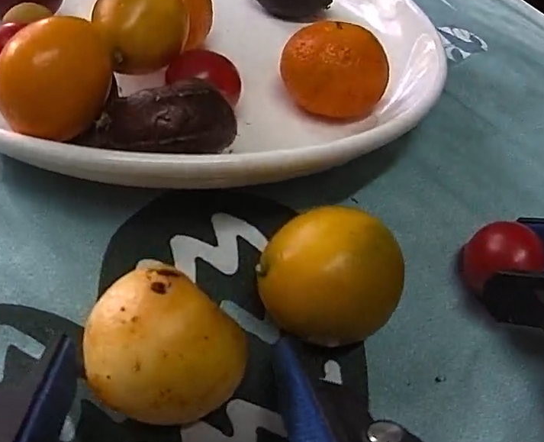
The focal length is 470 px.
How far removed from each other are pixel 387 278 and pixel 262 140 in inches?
3.09

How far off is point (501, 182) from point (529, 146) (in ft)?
0.147

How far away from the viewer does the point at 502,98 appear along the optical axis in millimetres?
231

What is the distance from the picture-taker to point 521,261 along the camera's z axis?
13.6 centimetres

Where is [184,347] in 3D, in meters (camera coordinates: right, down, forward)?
(-0.018, 0.027, 0.096)

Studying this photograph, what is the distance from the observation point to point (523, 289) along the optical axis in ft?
0.426

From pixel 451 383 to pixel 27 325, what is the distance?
128 mm

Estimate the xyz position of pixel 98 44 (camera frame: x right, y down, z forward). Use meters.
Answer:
(-0.048, -0.051, 0.121)

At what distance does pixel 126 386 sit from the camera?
93mm

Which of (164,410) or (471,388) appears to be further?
(471,388)

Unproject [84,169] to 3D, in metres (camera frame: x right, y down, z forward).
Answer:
(-0.051, -0.015, 0.121)

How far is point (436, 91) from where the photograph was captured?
0.168 m

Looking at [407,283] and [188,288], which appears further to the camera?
[407,283]

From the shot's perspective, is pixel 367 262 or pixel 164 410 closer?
pixel 164 410

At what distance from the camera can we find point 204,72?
158mm

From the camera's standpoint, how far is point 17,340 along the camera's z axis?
0.376 ft

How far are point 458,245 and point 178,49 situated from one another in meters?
0.126

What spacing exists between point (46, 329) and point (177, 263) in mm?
44

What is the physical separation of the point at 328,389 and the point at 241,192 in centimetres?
8.4

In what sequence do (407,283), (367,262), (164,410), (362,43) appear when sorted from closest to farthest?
(164,410) → (367,262) → (407,283) → (362,43)

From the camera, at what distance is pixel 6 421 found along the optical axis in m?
0.070

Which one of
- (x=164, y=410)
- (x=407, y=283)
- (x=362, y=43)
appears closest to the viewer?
(x=164, y=410)

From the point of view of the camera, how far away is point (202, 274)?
0.139 meters
